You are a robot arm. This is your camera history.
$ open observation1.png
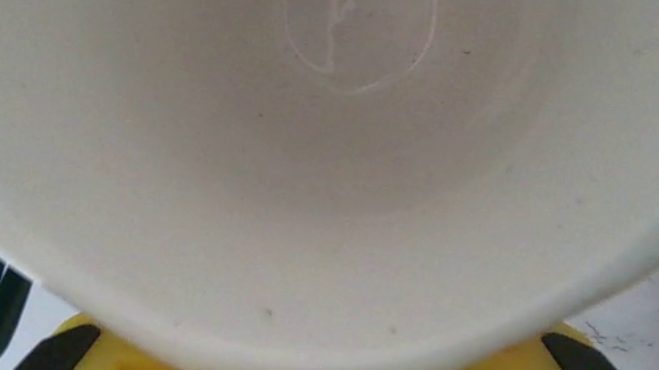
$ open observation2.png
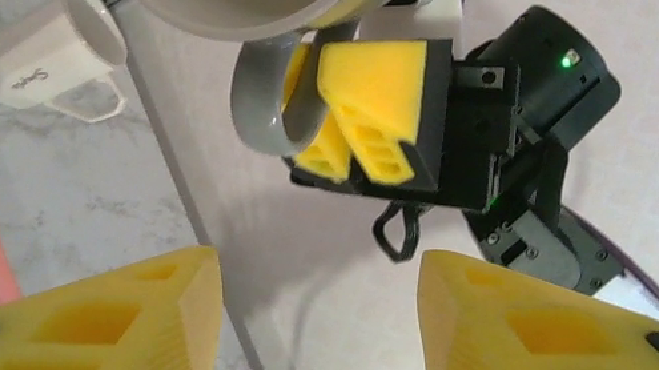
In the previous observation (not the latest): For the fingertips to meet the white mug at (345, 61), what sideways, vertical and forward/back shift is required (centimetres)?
right: 0.5 centimeters, up: 1.8 centimeters, forward: 5.4 centimeters
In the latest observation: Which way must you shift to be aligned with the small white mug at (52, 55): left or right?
left
